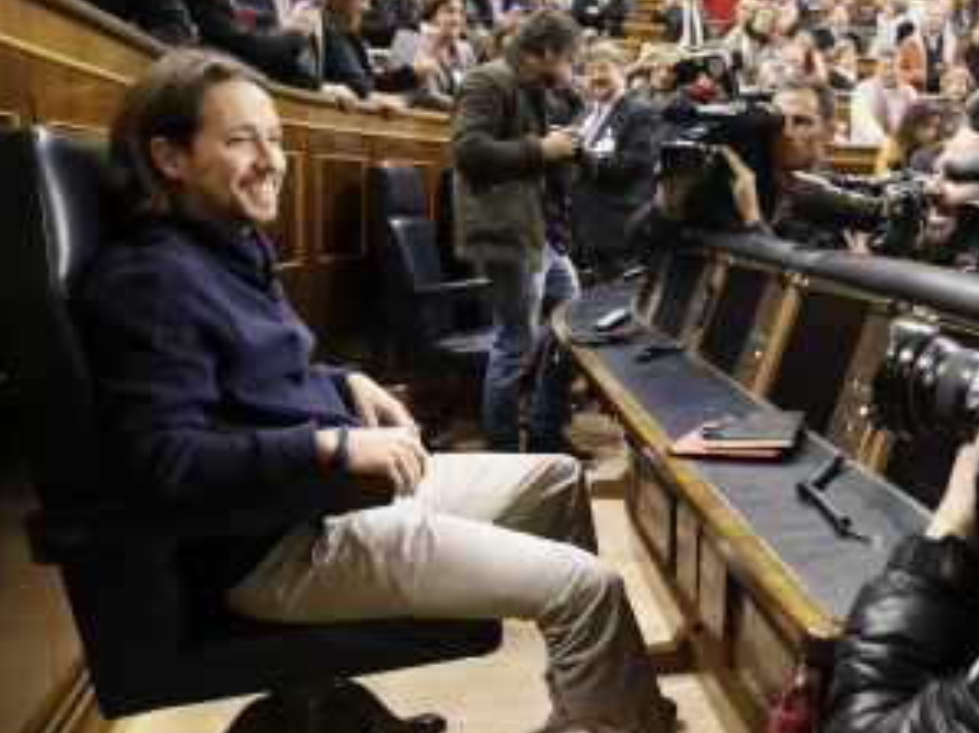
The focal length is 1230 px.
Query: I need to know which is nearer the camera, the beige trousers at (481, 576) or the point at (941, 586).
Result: point at (941, 586)
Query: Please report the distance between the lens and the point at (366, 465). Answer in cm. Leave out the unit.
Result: 151.0
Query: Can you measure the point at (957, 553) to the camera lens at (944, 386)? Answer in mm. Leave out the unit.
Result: 201
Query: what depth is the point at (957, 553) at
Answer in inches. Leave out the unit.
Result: 47.8
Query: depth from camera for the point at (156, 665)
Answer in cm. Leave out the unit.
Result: 150.2
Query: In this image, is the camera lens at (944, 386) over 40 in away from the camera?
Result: Yes
